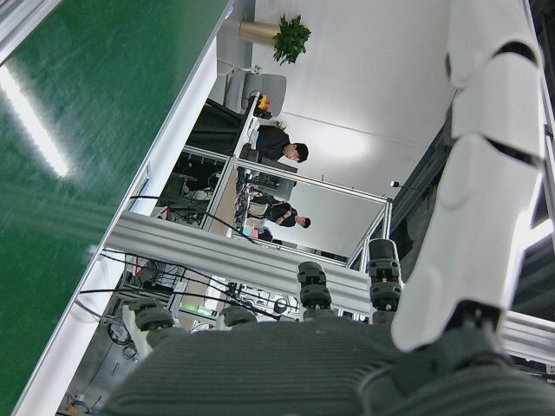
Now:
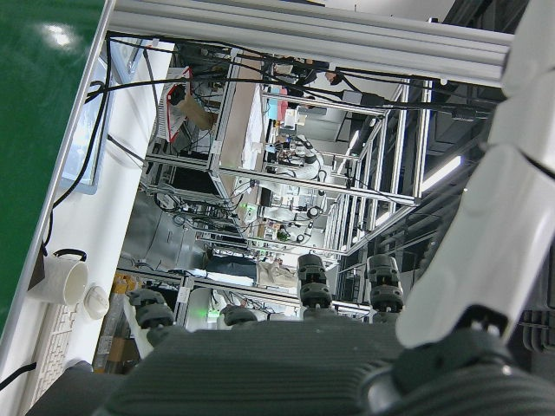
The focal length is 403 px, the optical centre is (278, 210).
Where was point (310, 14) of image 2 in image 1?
[260, 252]
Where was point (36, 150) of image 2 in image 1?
[5, 403]
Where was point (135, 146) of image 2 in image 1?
[97, 301]
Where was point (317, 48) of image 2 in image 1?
[263, 281]
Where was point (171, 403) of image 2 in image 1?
on the gripper
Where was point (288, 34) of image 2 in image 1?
[240, 266]
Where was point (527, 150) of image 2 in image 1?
moved
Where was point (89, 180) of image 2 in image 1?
hidden
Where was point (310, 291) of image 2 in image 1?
on the gripper
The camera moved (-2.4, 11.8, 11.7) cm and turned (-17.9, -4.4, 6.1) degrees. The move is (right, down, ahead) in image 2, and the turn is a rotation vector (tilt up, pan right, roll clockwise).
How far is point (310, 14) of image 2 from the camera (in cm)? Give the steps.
Same point in image 1: (260, 252)
Lens distortion: small
Without the rotation = (260, 252) rotated by (17.9, 4.4, -6.1) degrees = (289, 125)
Shift in y = 125 - 14 = 111 px
Pixels from centre = 125 - 210 = -85 px
Depth = (focal length * move down - pixels from centre * move ahead) / shift = (403 * 11.8 - (-85) * 11.7) / 111 = (4755.4 - (-994.5)) / 111 = 5749.9 / 111 = 51.8 cm
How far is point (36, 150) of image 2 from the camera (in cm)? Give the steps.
Same point in image 1: (5, 403)
Lens distortion: small
Without the rotation = (5, 403) rotated by (17.9, 4.4, -6.1) degrees = (84, 282)
Shift in y = 282 - 150 = 132 px
Pixels from centre = 282 - 210 = 72 px
Depth = (focal length * move down - pixels from centre * move ahead) / shift = (403 * 11.8 - 72 * 11.7) / 132 = (4755.4 - 842.4) / 132 = 3913 / 132 = 29.6 cm
